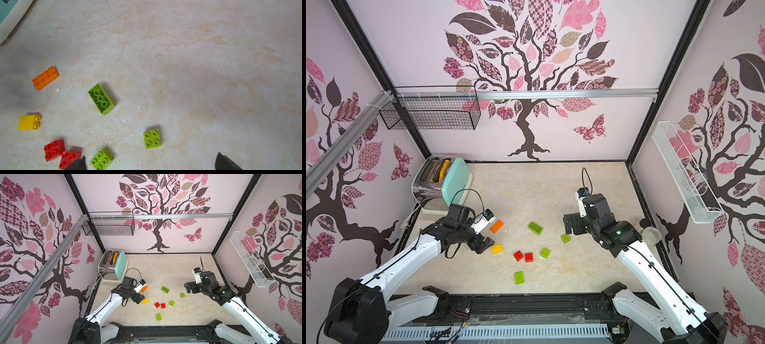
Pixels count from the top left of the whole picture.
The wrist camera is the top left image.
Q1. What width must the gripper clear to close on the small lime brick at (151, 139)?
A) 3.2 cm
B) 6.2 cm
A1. A)

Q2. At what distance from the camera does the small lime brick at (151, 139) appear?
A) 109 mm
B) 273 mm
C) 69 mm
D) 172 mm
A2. B)

